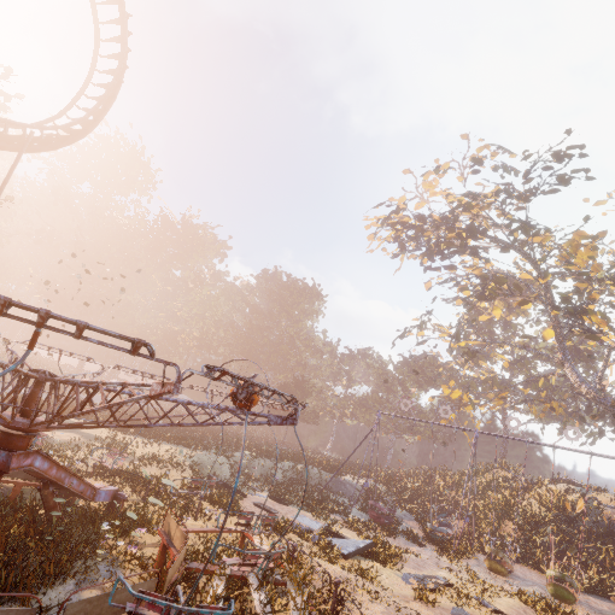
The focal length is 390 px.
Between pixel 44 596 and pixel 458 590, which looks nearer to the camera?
pixel 44 596

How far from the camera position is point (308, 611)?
6.40 m

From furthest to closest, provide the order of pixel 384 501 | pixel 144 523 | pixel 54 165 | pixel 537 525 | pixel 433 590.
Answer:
pixel 54 165 > pixel 384 501 > pixel 537 525 > pixel 433 590 > pixel 144 523

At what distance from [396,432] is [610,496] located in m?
35.4

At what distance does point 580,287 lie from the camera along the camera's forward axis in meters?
29.0

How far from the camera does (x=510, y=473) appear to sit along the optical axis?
32.8 meters

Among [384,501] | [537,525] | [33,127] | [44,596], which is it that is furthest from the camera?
[384,501]

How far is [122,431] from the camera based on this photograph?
75.1 feet

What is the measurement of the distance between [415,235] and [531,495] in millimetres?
20636

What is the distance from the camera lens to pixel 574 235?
28145 millimetres

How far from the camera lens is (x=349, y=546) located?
14.3 metres

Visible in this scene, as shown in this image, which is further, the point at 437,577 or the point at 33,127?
the point at 33,127

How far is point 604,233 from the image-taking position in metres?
27.0

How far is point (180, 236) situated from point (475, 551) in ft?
215

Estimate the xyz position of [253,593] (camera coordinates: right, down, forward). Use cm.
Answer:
(-97, 508, 682)

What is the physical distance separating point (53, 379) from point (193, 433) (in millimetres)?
26022

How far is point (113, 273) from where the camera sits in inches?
2269

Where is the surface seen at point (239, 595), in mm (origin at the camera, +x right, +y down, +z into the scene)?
(-1418, 5891, 7853)

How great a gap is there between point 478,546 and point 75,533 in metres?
21.3

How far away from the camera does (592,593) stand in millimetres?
18898

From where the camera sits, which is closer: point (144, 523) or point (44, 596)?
point (44, 596)

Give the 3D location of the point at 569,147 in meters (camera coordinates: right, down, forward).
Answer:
(15.42, -9.44, 23.60)

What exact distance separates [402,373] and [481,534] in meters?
36.1
